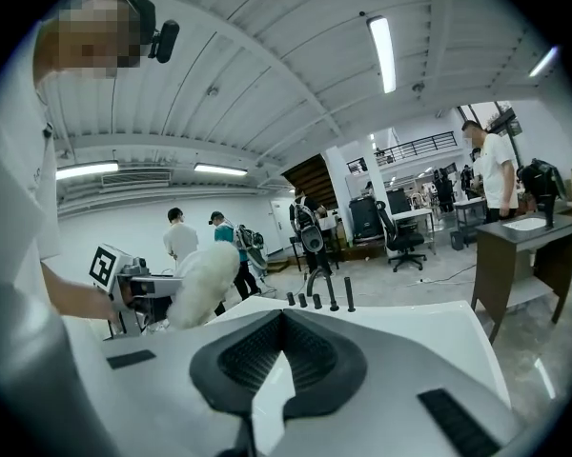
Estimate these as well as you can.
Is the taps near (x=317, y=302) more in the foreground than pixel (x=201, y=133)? Yes.
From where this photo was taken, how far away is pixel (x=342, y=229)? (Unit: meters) Approx. 3.18 meters.
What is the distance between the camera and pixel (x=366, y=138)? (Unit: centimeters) Approx. 242 centimeters.
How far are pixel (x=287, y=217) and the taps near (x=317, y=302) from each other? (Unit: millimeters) Approx. 5132 millimeters.
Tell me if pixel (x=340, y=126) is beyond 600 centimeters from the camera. No.
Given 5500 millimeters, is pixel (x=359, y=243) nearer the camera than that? Yes.
